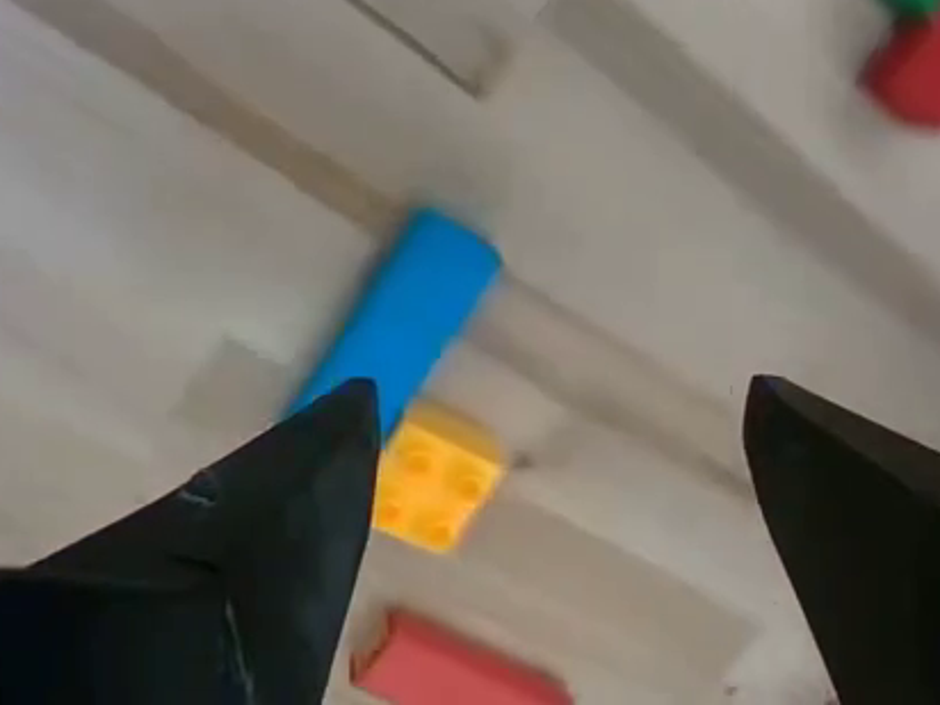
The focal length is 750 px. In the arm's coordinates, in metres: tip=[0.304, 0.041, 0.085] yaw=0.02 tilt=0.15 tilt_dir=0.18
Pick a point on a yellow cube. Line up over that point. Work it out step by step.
Yellow cube: at (439, 473)
Where the gripper would land: (501, 248)
Offset right in the image: about -0.018 m
Offset up in the image: about -0.060 m
Image right, in the arm's axes = (cos(yaw), sin(yaw)) = (cos(0.02), sin(0.02)) = (1.000, 0.020)
Image up, in the arm's axes = (-sin(yaw), cos(yaw)) = (-0.020, 1.000)
Move = offset right * image right + offset up * image up = -0.018 * (1.000, 0.020) + (-0.060) * (-0.020, 1.000) = (-0.017, -0.060) m
Target = tip + move = (0.304, 0.041) + (-0.017, -0.060) = (0.287, -0.019) m
Distance to move = sqrt((-0.017)^2 + (-0.060)^2) = 0.062 m
Lined up to begin with (within 0.02 m)? 0.062 >= 0.02, so no
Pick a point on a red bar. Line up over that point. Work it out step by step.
Red bar: at (932, 65)
Where the gripper would land: (501, 248)
Offset right in the image: about 0.116 m
Offset up in the image: about 0.045 m
Image right, in the arm's axes = (cos(yaw), sin(yaw)) = (cos(0.02), sin(0.02)) = (1.000, 0.020)
Image up, in the arm's axes = (-sin(yaw), cos(yaw)) = (-0.020, 1.000)
Move = offset right * image right + offset up * image up = 0.116 * (1.000, 0.020) + 0.045 * (-0.020, 1.000) = (0.115, 0.047) m
Target = tip + move = (0.304, 0.041) + (0.115, 0.047) = (0.419, 0.088) m
Distance to move = sqrt(0.115^2 + 0.047^2) = 0.124 m
Lined up to begin with (within 0.02 m)? 0.124 >= 0.02, so no
